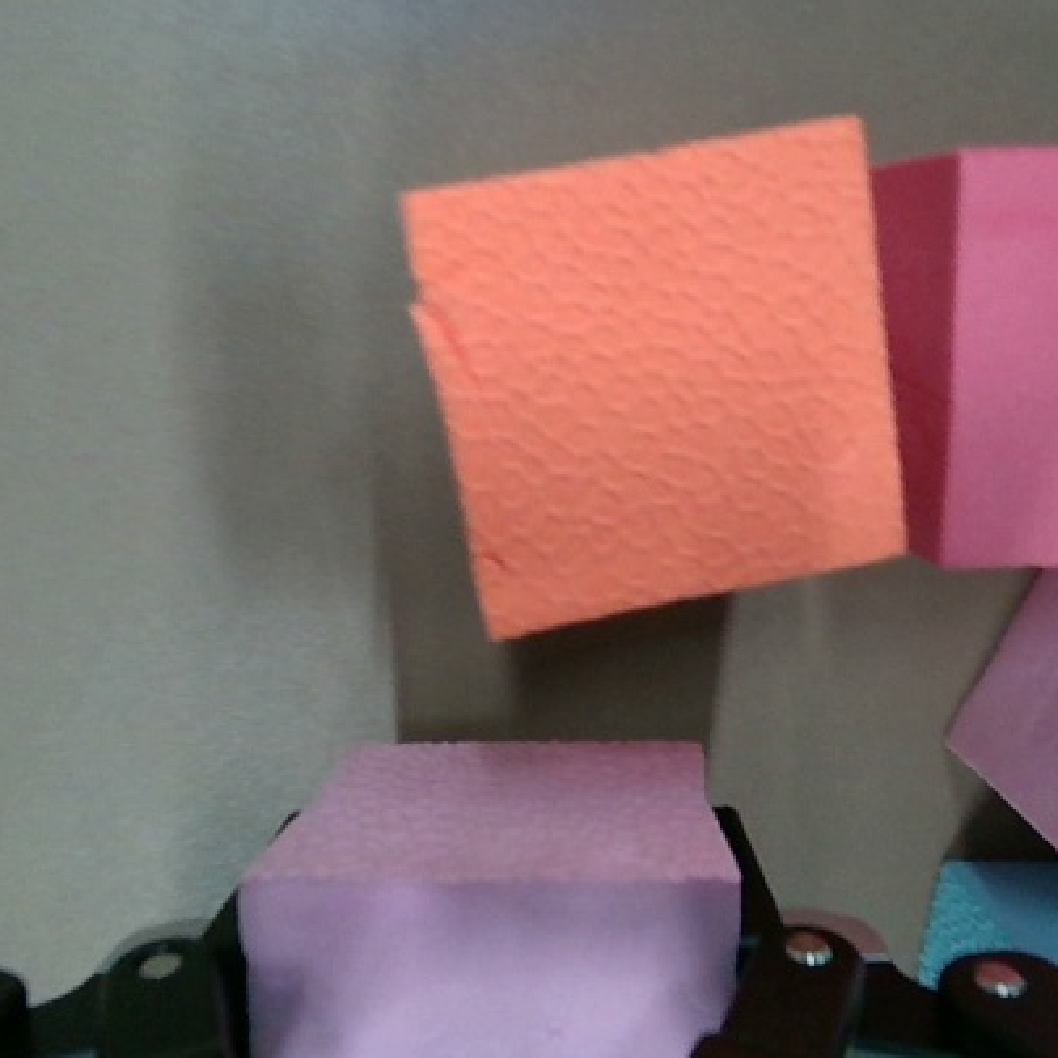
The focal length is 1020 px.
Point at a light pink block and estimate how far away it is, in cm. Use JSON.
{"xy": [488, 920], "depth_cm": 11.2}
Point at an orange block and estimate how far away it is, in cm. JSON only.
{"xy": [653, 328], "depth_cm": 12.6}
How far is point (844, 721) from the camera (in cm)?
21.4
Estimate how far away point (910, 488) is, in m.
0.149
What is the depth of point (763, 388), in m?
0.130
